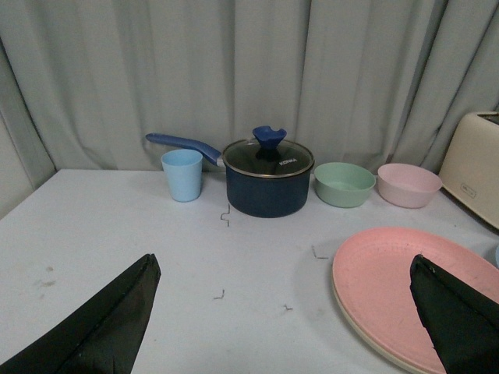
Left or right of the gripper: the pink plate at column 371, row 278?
right
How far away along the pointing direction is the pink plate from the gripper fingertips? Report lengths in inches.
9.0 inches
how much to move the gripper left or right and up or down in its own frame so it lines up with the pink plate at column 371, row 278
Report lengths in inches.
right 6.2 inches and down 9.7 inches
